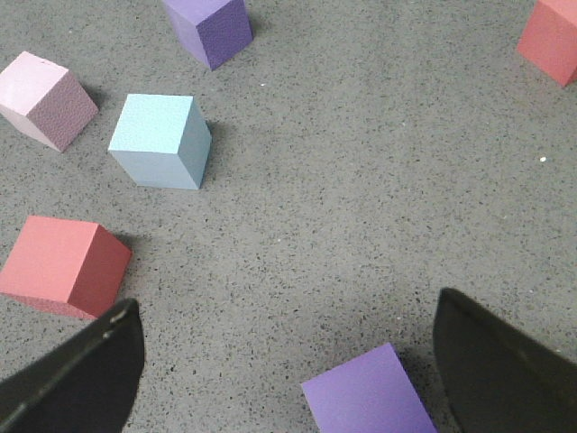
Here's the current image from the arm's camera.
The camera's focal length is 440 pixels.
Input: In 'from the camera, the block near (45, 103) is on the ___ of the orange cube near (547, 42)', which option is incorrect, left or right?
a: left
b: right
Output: b
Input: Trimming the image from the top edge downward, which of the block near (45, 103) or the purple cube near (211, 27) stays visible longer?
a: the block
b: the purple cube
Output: a
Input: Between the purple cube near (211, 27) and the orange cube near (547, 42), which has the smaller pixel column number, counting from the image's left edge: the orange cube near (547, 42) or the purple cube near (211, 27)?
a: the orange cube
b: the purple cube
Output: b
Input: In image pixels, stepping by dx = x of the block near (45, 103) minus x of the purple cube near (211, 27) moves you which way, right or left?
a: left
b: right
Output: a
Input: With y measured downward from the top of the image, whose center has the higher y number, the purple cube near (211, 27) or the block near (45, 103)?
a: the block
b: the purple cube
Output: a
